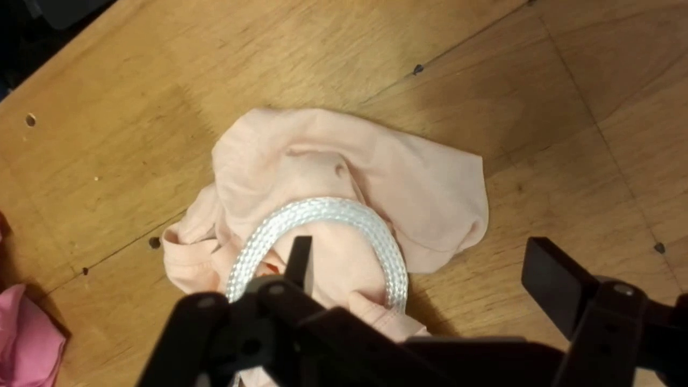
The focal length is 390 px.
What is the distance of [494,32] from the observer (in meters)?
0.218

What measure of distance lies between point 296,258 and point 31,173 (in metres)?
0.285

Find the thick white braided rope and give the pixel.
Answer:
(327, 209)

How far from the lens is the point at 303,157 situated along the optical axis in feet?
0.725

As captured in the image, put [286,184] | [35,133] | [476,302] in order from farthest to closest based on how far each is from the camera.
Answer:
[35,133] → [476,302] → [286,184]

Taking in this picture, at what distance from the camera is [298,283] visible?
0.124m

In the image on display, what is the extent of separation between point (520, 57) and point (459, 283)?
0.450 feet

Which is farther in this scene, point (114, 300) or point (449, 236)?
point (114, 300)

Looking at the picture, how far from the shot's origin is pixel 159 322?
0.304 meters

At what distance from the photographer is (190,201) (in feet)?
0.916

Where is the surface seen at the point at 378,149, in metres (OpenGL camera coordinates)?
(0.019, 0.026, -0.226)

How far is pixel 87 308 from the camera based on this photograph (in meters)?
0.317

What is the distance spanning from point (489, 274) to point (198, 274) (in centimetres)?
19.0

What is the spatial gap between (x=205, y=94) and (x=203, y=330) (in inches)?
7.96

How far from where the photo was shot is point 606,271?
0.228m

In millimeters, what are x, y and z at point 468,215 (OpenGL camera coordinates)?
(68, -11, -218)

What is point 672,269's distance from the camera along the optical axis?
0.725ft

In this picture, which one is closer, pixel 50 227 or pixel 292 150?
pixel 292 150
